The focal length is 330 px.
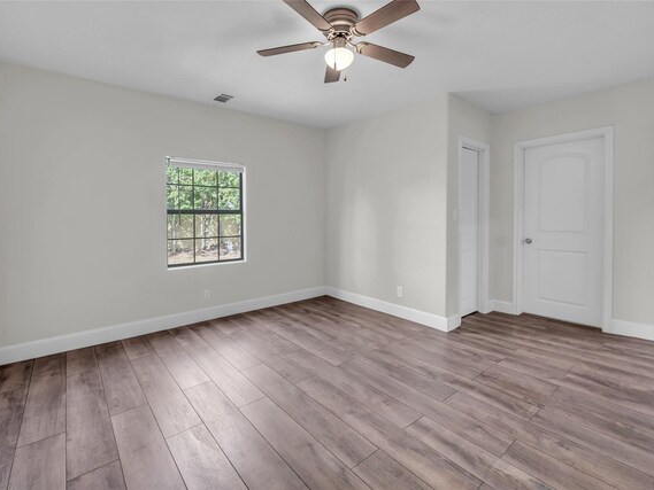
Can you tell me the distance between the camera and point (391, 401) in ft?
7.27

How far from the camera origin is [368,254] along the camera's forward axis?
14.6 feet

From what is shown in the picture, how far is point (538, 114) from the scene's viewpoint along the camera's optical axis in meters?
3.82

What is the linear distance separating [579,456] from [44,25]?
162 inches

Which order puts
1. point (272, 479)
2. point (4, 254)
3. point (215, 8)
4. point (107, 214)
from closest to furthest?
point (272, 479) → point (215, 8) → point (4, 254) → point (107, 214)

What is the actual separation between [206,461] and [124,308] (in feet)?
7.43

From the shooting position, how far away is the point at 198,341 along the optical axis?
10.7ft

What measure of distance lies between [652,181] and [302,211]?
3.82 metres

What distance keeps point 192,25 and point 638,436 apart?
367 centimetres

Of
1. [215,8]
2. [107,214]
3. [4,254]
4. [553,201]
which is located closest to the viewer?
[215,8]

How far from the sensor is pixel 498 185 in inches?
166

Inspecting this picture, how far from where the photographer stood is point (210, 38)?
7.77ft

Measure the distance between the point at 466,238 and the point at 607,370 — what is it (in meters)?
1.84

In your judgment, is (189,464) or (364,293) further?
(364,293)

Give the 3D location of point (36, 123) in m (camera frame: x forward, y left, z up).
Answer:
(2.84, 2.52, 1.06)

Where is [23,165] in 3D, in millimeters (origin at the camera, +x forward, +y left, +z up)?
(2793, 2588, 676)

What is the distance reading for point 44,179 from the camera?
114 inches

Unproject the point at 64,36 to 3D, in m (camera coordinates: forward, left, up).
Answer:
(2.33, 1.86, 1.49)

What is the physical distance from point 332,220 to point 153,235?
247 cm

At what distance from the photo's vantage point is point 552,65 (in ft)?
9.21

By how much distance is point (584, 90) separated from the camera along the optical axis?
3.38m

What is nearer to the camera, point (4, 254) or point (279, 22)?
point (279, 22)
